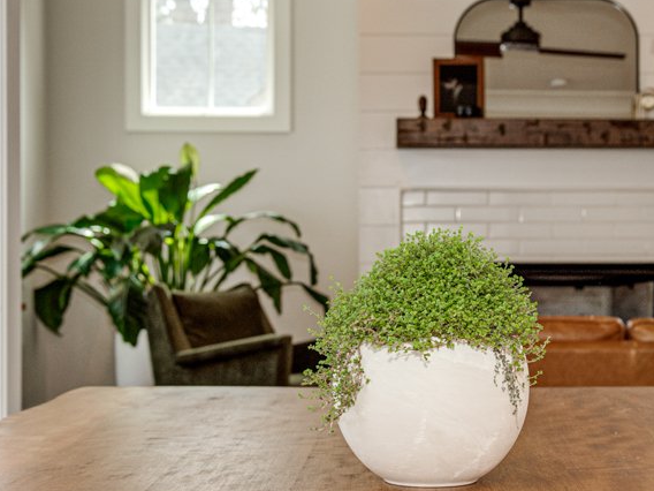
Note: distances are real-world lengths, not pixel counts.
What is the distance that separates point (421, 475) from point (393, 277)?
19 cm

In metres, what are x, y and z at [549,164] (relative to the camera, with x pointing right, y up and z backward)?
(1.15, 0.42, -6.29)

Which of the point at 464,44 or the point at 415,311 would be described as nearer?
the point at 415,311

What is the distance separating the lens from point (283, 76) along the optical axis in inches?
279

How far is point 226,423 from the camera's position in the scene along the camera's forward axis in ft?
5.12

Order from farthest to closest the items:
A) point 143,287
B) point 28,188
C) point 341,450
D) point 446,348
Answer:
point 28,188
point 143,287
point 341,450
point 446,348

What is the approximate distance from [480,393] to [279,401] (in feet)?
2.24

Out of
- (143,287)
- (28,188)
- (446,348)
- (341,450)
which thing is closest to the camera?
(446,348)

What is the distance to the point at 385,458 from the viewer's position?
1.13m

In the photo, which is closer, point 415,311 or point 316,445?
point 415,311

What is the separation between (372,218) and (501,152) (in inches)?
29.4

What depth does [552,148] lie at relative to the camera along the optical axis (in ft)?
20.2

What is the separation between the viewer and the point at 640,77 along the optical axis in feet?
20.8

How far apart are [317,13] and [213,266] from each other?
1.58 meters

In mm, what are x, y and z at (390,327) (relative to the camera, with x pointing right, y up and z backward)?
(58, -75, -1118)

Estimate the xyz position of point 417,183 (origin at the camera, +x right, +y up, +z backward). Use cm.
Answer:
(47, 32, -636)

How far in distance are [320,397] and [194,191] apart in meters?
5.67

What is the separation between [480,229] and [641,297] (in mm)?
917

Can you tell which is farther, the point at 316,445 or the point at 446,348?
the point at 316,445

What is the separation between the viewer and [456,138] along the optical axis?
6.17m

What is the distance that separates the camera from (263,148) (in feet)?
23.3

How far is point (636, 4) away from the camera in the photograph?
632cm

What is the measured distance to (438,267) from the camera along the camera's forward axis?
1154mm
